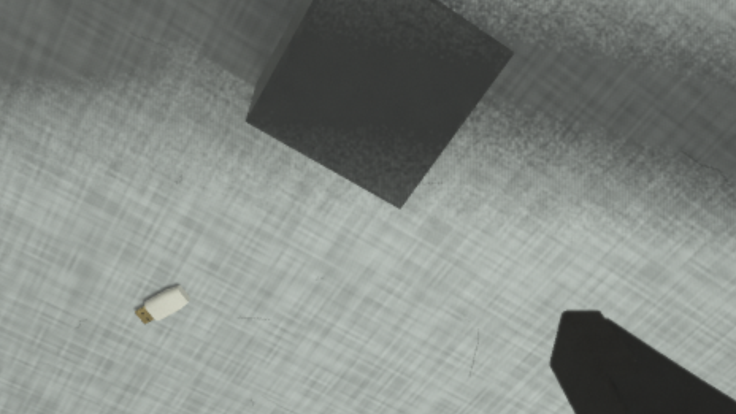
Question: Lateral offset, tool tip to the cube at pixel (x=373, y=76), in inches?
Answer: About 1.1 inches right.

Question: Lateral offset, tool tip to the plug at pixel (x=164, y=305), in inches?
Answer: About 2.3 inches left.

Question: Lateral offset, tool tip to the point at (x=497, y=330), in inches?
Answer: About 4.0 inches right.

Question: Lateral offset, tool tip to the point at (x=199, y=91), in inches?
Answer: About 1.4 inches left.

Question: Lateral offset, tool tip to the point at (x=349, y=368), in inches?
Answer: About 1.2 inches right.

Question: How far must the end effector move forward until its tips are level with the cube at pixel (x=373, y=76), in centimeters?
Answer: 9.3 centimeters in the pointing direction.

